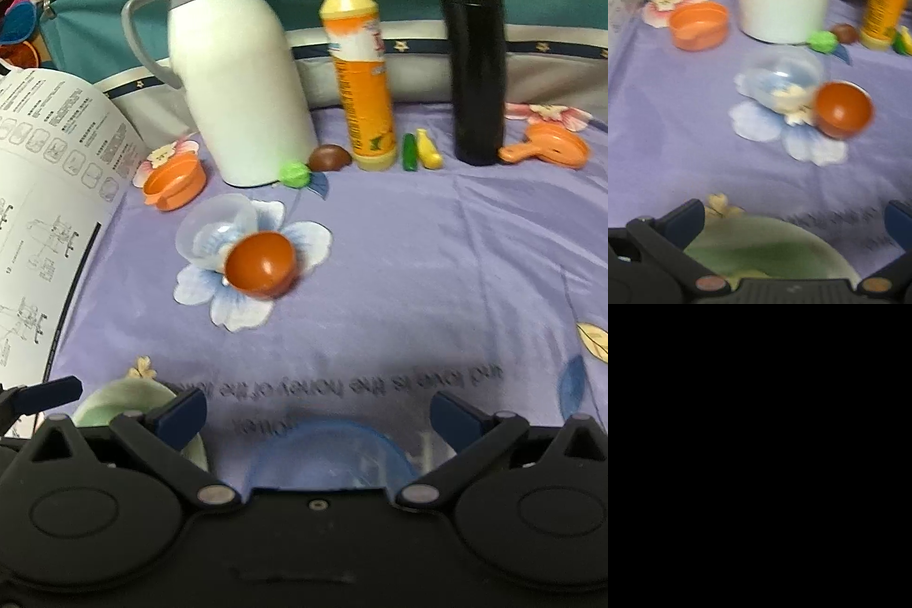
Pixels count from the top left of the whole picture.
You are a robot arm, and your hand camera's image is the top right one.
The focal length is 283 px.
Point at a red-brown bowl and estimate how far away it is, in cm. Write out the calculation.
Location: (842, 110)
Edge pixels: (813, 98), (870, 122)
Apparent size = sqrt((870 - 813)^2 + (122 - 98)^2) = 62 px
Physical size ≈ 6.5 cm
Distance = focal length * physical size / apparent size = 283 * 6.5 / 62 = 29.7 cm
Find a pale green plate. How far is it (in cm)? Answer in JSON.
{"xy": [768, 247], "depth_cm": 20.6}
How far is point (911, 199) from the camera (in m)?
0.26
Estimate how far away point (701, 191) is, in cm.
24.6
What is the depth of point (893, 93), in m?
0.36
